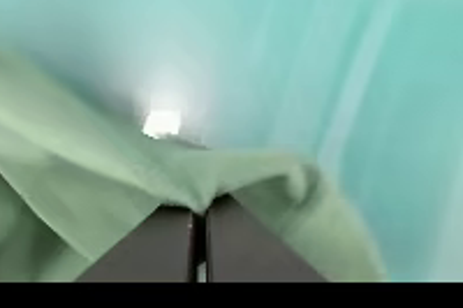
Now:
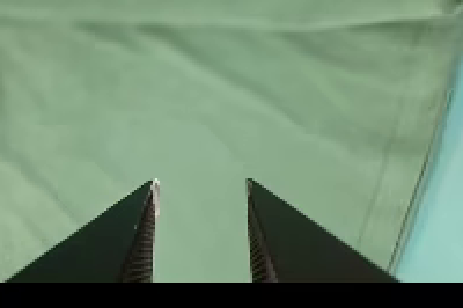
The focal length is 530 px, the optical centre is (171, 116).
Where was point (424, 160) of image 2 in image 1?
out of view
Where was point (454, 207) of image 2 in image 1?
out of view
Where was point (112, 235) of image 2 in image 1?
on the gripper
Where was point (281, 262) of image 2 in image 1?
on the gripper
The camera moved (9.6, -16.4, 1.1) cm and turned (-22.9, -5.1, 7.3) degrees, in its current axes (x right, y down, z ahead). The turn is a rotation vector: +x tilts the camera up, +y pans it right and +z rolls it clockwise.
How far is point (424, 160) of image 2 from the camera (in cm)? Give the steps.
In image 1: out of view, so can't triangulate
Estimated depth ~ 34.0 cm
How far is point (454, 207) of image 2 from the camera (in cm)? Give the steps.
In image 1: out of view, so can't triangulate
Estimated depth ~ 34.0 cm
